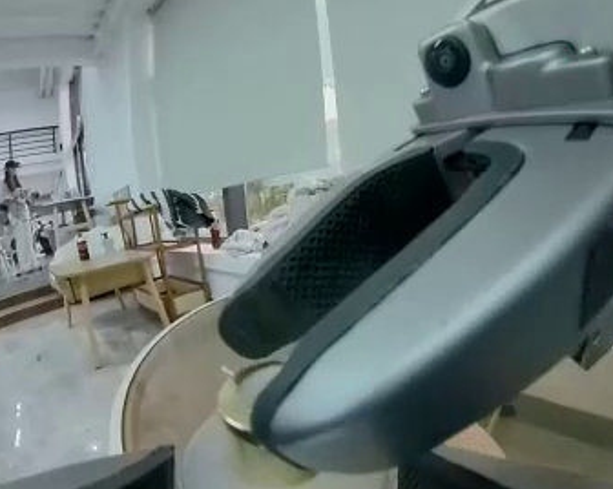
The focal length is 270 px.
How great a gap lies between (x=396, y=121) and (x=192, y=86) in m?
1.551

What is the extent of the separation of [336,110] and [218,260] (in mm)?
985

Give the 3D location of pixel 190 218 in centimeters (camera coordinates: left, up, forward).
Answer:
(64.0, 16.5, 148.7)

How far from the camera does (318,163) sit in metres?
1.257

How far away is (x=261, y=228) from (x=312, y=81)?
786mm

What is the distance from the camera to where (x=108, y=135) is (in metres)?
2.657

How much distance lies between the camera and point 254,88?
1459 mm

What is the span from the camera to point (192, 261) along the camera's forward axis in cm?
175.1

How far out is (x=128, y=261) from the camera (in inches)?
44.51

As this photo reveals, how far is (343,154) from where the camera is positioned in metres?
1.174

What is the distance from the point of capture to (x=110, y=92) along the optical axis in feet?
8.110

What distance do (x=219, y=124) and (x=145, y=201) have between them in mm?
672

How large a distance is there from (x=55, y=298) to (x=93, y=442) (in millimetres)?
2248

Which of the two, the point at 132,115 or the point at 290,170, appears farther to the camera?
the point at 132,115

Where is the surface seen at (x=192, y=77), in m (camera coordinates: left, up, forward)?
(0.780, 1.230, 1.828)

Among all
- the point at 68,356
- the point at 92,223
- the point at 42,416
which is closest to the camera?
the point at 42,416

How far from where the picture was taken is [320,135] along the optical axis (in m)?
1.239

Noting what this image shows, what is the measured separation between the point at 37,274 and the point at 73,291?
9.105 ft

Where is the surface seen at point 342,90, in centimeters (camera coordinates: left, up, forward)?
(-15.0, 65.2, 113.8)

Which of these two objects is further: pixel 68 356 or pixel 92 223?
pixel 92 223

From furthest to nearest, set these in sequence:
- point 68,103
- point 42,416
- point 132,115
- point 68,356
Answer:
point 68,103 > point 132,115 > point 68,356 > point 42,416

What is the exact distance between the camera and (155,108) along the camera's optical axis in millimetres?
2254

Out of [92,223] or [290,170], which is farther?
[92,223]
